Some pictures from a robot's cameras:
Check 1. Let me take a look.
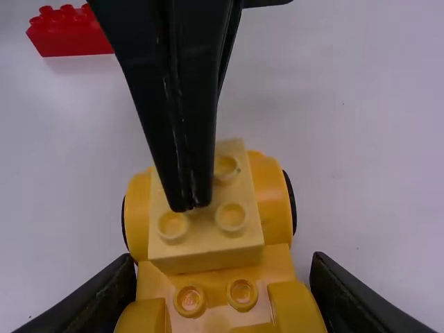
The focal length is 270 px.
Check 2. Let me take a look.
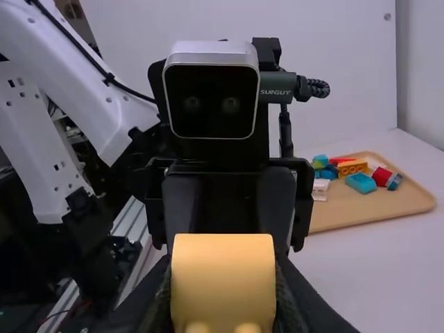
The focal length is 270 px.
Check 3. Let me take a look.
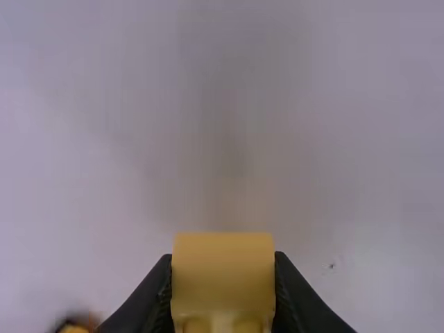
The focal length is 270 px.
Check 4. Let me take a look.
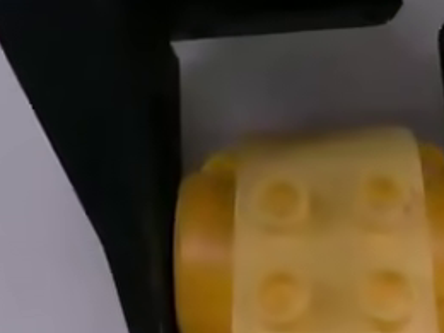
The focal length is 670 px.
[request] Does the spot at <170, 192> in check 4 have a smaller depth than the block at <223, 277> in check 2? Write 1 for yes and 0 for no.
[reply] 0
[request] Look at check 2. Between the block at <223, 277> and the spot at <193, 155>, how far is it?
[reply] approximately 0.091 metres
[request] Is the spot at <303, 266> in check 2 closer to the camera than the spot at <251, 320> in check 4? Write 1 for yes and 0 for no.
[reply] 0
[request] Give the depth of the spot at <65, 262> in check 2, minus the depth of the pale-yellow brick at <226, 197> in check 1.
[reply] 0.288 metres
